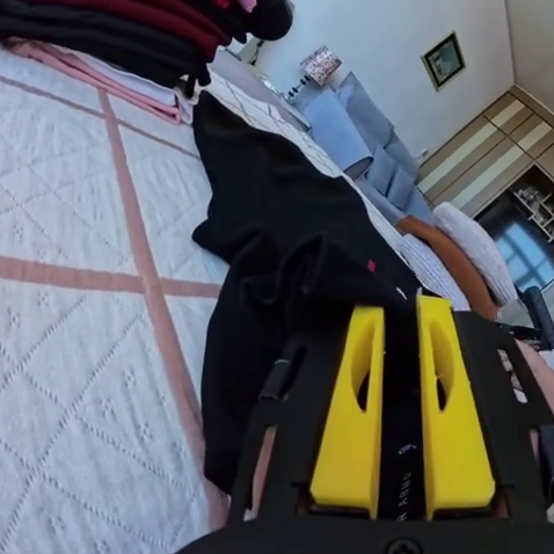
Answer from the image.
[request] Give the depth of the spot at (133, 213) relative to the camera. Use m. No need to be exact.
[reply] 0.2
[request] What's the camera's distance to the spot at (412, 111) (m)? No need to be exact.
[reply] 3.2
[request] Estimate depth: the spot at (316, 195). Use m. No need to be exact.
[reply] 0.6
[request] As seen in the photo, which lies farther from the camera: the spot at (507, 188) or the spot at (336, 103)?
[reply] spot at (507, 188)
[request] What's the camera's distance to the spot at (505, 22) (m)? No need to be exact.
[reply] 2.3
[request] Estimate how far the spot at (212, 234) lies from the spot at (336, 103) in the physical scene. Use m. No need to be exact.
[reply] 2.4
[request] Would you say the spot at (212, 234) lies more than 0.5 m from where the camera is? Write 1 for yes and 0 for no.
[reply] 0
